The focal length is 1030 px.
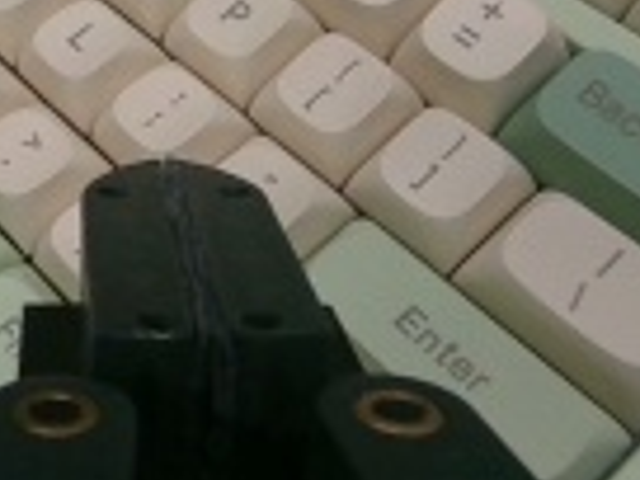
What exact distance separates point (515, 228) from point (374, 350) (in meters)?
0.024

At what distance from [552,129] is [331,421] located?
0.081 m

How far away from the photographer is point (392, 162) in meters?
0.140

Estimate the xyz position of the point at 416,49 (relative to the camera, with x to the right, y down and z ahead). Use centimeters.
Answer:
(1.3, -2.7, 14.8)

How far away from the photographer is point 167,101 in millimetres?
145

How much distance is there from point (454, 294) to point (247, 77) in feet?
0.140

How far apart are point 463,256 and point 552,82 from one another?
0.084ft

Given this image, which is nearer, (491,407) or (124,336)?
(124,336)

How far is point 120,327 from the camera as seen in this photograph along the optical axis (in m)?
0.072

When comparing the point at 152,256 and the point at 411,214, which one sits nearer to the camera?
the point at 152,256

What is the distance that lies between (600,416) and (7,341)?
71 millimetres

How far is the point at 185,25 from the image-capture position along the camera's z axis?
15.2 cm

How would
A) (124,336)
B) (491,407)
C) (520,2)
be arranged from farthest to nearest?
(520,2)
(491,407)
(124,336)

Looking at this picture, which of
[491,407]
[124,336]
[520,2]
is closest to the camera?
[124,336]

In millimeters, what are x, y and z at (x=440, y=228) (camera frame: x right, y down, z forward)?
(14, -2, 137)

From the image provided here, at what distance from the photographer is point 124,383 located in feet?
0.240

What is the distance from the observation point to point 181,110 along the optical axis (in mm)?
144

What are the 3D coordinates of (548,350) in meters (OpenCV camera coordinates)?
(0.026, 0.013, 0.132)

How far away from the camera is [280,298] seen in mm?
76

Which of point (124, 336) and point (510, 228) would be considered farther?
point (510, 228)

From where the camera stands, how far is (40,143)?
0.142 metres

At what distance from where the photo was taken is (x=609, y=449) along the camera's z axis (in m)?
0.128

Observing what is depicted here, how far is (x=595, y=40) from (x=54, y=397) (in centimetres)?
10.7
